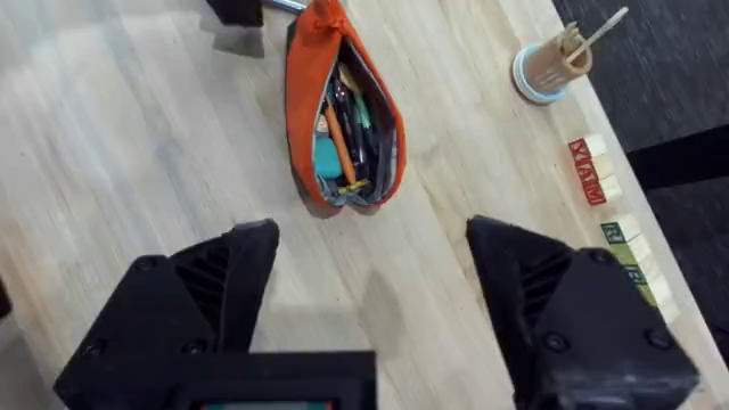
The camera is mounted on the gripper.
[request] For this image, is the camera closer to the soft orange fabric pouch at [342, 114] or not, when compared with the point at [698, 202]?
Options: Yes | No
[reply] Yes
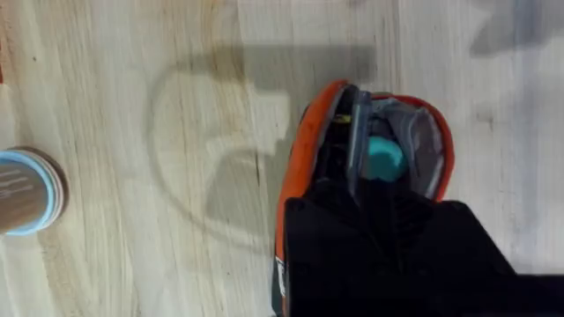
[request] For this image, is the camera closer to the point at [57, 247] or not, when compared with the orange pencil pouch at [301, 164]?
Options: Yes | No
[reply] No
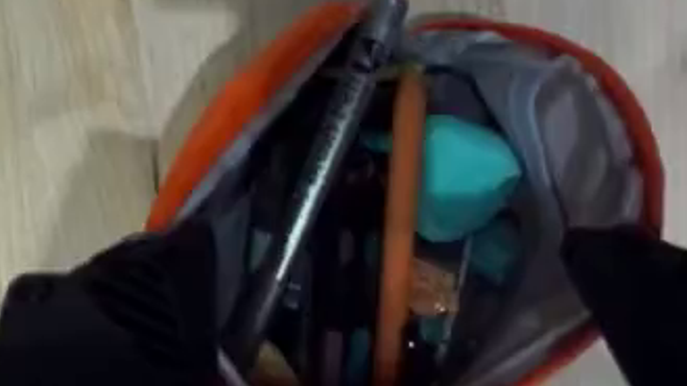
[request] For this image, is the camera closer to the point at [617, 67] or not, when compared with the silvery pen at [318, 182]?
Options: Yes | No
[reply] No
